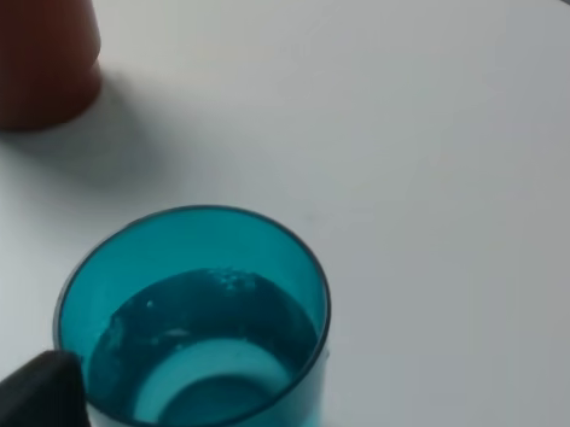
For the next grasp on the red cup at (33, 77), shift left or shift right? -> Left, that's it.
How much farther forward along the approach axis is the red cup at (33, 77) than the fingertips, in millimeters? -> 229 mm.
